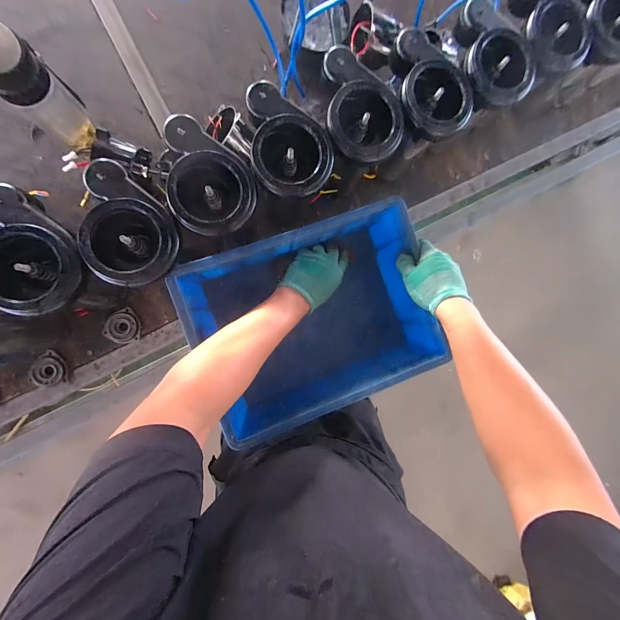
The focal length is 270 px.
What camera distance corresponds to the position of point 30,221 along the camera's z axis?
0.35 m

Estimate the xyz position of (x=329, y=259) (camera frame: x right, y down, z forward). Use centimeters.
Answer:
(3.4, -9.1, 48.7)

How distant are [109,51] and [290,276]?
0.56m

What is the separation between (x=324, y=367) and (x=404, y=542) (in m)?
0.35

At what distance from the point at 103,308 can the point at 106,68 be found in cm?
45.9

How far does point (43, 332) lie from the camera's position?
0.48m

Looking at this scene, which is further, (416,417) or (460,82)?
(416,417)

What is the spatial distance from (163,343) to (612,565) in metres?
0.64

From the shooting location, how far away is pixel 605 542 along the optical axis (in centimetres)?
23.5

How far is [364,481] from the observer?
0.34 m

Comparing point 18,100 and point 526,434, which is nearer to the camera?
point 526,434

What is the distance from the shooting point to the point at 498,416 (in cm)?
33.3

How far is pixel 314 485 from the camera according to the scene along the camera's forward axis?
345 mm

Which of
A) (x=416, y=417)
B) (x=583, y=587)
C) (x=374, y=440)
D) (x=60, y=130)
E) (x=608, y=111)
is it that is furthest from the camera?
(x=416, y=417)

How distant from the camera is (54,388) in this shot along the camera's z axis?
0.52m

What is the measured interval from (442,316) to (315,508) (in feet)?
0.99

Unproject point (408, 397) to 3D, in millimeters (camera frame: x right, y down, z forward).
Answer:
(447, 398, 1230)

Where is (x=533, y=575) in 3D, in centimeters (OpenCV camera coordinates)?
(20.3, 24.2, 24.7)

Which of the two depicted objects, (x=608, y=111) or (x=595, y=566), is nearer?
(x=595, y=566)

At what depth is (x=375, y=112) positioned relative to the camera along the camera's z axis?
0.44m

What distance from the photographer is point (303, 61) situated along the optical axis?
0.56 meters

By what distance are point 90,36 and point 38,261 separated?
0.48 m

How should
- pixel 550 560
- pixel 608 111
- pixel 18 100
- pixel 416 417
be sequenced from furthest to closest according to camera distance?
1. pixel 416 417
2. pixel 608 111
3. pixel 18 100
4. pixel 550 560
